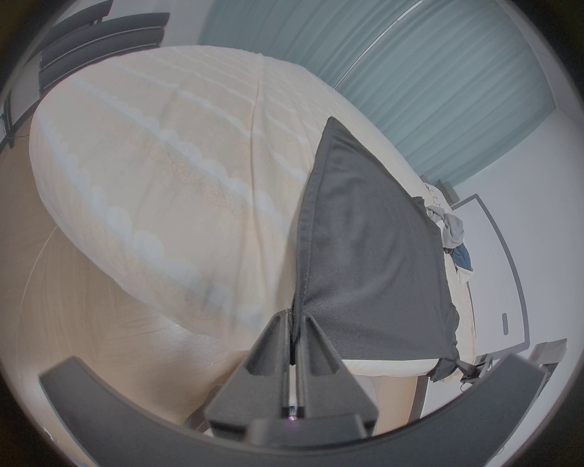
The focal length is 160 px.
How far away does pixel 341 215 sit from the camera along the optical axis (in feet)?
0.578

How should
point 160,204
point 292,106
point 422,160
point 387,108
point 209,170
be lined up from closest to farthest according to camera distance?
point 160,204 → point 209,170 → point 292,106 → point 387,108 → point 422,160

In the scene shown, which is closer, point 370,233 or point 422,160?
point 370,233

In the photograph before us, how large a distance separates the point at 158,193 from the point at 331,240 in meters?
0.150

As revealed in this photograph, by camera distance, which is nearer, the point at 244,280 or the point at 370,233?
the point at 244,280

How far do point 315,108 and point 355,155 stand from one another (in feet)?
0.581

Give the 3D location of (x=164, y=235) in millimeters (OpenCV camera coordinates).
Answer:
(-79, 2, 82)

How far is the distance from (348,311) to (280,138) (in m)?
0.214

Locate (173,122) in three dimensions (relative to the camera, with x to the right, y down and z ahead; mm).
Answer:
(-113, -106, 109)

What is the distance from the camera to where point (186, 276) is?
0.084 meters

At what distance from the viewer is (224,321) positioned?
9.1 cm

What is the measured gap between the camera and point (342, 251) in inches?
6.02

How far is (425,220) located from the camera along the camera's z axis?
0.366 m

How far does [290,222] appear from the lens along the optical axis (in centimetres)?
13.8

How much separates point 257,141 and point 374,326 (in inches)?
9.44

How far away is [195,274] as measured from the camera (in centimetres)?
8.6

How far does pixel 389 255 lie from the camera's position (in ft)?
0.657

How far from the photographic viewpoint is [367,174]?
270 mm

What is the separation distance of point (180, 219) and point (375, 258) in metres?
0.203

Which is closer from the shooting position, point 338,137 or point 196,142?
point 196,142

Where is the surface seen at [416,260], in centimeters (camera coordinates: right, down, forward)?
(24.2, 5.2, 25.1)

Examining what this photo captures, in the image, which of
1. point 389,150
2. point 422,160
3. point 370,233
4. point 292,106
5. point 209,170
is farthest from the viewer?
point 422,160

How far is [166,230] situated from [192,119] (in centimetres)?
12.3
